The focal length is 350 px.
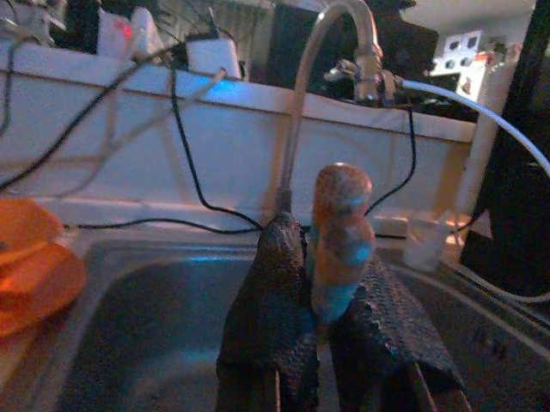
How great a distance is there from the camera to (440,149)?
0.634 meters

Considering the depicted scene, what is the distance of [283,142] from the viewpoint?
544mm

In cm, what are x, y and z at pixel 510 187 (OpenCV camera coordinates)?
(33.6, -2.7, 50.0)

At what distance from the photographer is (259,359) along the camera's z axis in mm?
56

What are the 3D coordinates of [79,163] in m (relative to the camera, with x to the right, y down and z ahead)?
(-0.273, -0.059, 0.474)

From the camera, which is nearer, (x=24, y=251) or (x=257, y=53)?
(x=24, y=251)

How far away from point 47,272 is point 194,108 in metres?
0.276

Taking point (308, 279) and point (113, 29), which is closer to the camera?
point (308, 279)

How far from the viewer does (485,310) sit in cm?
45.2

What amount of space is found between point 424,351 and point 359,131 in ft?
1.812

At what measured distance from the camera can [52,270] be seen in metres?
0.364

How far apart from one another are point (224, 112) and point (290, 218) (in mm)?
443

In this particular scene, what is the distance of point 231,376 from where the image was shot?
57 millimetres

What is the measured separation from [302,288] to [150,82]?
466 mm

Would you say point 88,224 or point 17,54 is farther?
point 88,224

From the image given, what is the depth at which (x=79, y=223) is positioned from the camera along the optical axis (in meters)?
0.494

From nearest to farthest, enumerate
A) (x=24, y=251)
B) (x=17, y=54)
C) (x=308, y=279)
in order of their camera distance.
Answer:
(x=308, y=279) < (x=24, y=251) < (x=17, y=54)

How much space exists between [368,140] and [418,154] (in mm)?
108

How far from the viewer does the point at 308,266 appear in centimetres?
6.7

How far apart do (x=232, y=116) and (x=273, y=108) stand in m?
0.062

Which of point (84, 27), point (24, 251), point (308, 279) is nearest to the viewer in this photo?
point (308, 279)

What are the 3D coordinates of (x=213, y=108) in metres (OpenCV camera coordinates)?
(-0.094, -0.141, 0.500)

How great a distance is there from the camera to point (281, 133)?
539 mm
